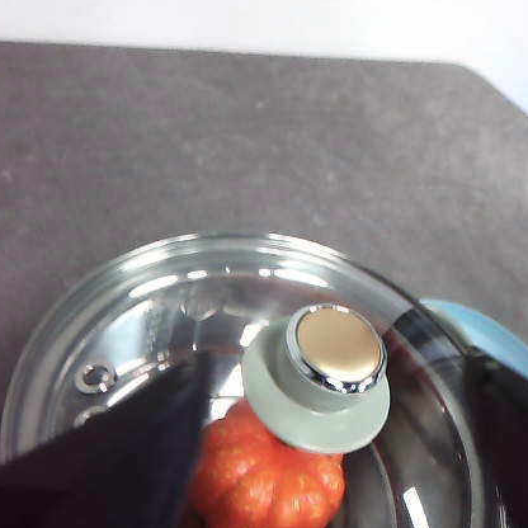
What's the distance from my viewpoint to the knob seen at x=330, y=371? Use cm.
About 22.9 centimetres

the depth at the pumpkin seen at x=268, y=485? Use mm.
About 277 millimetres

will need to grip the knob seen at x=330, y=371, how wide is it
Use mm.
About 58 millimetres

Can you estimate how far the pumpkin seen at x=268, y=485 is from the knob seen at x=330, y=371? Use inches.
About 3.4 inches

